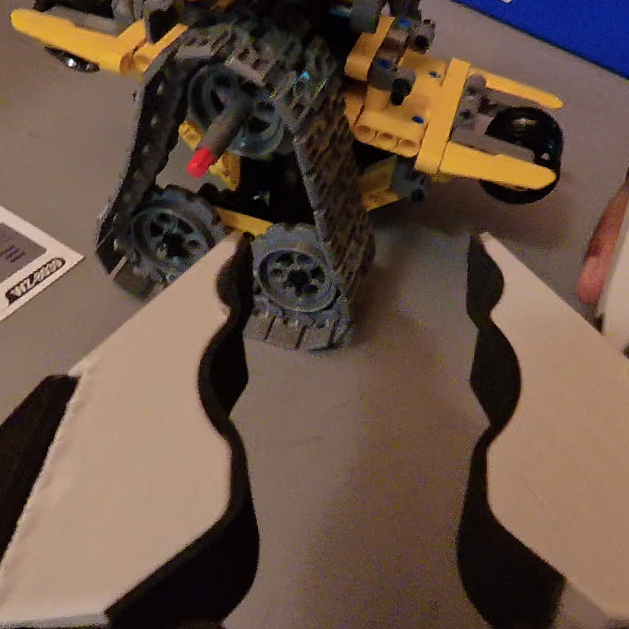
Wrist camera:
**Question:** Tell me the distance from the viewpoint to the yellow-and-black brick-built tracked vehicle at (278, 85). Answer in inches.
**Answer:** 6.4 in.

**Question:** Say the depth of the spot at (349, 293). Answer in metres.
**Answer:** 0.207 m.

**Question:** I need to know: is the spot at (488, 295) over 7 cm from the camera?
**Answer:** Yes.

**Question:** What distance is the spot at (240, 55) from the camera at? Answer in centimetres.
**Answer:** 15.9 cm.

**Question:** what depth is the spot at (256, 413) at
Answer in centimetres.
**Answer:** 21.8 cm.

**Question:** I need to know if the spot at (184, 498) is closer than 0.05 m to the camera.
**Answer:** No.

